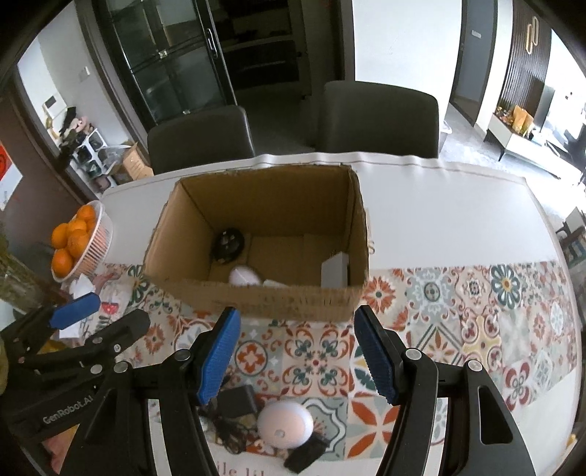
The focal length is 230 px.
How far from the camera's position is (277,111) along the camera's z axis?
2.02 meters

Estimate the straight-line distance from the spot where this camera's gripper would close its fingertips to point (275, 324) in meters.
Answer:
0.20

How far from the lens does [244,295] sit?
0.21 m

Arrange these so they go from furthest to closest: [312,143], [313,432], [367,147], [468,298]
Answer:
1. [312,143]
2. [367,147]
3. [468,298]
4. [313,432]

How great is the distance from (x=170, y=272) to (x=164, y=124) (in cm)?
53.4

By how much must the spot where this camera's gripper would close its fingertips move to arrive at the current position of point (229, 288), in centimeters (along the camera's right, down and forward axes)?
(-6.0, -0.5, 6.2)

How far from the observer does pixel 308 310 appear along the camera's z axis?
0.24 meters

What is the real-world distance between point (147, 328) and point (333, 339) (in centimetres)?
23.7

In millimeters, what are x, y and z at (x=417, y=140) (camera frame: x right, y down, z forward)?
(364, -337, 547)

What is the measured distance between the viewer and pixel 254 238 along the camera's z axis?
0.38 m

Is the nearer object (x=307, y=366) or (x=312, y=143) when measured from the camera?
(x=307, y=366)

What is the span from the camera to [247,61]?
6.962 feet

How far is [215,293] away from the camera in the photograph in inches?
8.18

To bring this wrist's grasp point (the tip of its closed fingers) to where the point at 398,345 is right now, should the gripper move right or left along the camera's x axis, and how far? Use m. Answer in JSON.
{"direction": "right", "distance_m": 0.041}

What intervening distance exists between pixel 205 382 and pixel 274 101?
2761 mm

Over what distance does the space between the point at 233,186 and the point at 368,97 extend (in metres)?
0.51

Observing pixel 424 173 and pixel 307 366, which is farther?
pixel 424 173

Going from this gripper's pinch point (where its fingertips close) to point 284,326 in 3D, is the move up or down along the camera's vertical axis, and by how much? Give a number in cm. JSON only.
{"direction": "down", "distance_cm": 6.9}

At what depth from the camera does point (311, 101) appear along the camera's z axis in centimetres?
126.4

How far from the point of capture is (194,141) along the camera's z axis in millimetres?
527

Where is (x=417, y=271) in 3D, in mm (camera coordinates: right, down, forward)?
(193, 30, 324)

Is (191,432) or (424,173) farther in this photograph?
(424,173)

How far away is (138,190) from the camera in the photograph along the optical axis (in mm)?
534

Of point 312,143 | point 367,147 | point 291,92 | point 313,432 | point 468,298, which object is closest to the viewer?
point 313,432

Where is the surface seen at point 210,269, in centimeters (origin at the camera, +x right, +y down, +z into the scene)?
(-14.4, 2.9, 35.9)

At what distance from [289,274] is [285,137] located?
5.665 feet

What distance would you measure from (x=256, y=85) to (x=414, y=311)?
330.5 centimetres
